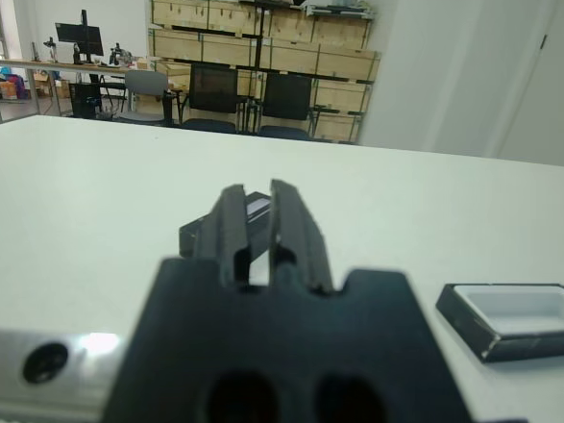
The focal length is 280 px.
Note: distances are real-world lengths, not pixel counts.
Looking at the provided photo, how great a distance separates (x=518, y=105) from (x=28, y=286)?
3.058 meters

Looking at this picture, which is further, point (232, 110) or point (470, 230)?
point (232, 110)

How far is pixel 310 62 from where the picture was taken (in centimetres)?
270.7

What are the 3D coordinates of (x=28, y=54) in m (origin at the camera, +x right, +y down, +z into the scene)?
(-2.985, -1.855, 3.111)

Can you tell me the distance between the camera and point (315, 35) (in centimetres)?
277.6

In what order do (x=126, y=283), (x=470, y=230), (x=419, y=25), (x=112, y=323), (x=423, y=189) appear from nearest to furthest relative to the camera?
(x=112, y=323) → (x=126, y=283) → (x=470, y=230) → (x=423, y=189) → (x=419, y=25)

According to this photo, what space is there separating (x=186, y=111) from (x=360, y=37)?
1.852 m

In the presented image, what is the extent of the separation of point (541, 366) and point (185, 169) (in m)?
0.423

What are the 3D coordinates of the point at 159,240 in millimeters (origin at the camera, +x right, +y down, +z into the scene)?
(-112, 27, 253)

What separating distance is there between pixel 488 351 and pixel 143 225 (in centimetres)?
28.7

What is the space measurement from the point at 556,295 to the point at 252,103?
2807 mm

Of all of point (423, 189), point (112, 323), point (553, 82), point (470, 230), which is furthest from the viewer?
point (553, 82)

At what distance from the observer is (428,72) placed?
2501 millimetres

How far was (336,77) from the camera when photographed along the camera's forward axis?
2.777 metres

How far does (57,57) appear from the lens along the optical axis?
2.846m

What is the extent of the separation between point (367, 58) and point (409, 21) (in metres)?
0.422

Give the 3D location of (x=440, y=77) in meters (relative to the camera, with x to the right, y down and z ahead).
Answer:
(1.342, -1.138, 2.467)

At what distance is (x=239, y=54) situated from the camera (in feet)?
8.934

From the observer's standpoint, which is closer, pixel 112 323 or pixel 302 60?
pixel 112 323

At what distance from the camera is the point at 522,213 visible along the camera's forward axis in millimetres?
423

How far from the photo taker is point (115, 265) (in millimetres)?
216

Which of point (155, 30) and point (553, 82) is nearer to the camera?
point (553, 82)

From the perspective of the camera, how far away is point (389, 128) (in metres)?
2.798
